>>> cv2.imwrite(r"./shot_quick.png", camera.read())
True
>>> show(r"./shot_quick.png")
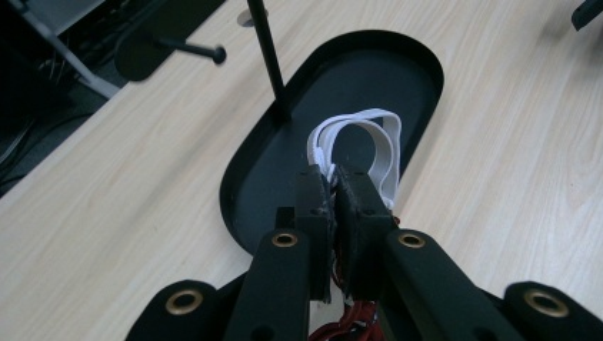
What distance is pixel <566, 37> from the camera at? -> around 14.4 inches
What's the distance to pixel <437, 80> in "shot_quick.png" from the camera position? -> around 13.6 inches
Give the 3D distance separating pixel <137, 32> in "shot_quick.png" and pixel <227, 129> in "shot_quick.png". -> around 8.9 inches
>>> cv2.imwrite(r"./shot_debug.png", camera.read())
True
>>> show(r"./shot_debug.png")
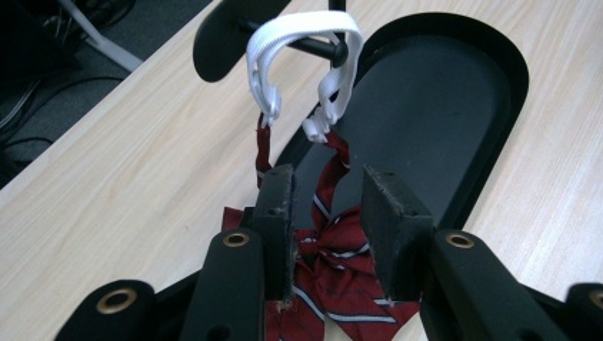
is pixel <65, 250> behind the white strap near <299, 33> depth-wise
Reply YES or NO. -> YES
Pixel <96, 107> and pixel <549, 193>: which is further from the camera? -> pixel <96, 107>
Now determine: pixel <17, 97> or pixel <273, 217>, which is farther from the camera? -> pixel <17, 97>
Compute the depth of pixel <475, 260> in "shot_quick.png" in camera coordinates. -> around 10.2 inches
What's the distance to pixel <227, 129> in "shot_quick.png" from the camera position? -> around 14.7 inches
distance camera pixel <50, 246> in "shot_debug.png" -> around 11.7 inches
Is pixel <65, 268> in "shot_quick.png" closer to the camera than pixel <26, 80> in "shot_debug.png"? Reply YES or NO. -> YES
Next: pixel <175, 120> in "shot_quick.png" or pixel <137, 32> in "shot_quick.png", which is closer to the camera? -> pixel <137, 32> in "shot_quick.png"
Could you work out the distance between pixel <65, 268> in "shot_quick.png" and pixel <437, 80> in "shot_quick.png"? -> around 17.5 inches
